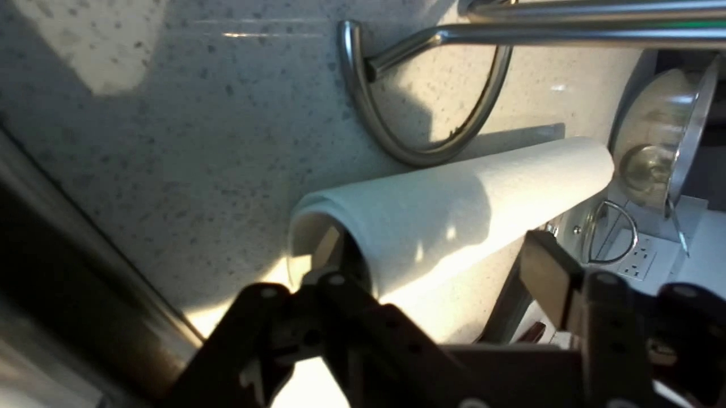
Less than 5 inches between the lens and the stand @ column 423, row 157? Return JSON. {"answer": false}
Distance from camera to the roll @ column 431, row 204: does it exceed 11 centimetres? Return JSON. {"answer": true}
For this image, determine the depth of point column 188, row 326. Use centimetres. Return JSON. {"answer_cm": 14.0}
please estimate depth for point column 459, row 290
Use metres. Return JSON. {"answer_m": 0.294}
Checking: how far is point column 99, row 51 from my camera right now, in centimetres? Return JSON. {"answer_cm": 10.2}
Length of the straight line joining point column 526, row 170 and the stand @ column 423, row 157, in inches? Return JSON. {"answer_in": 2.4}
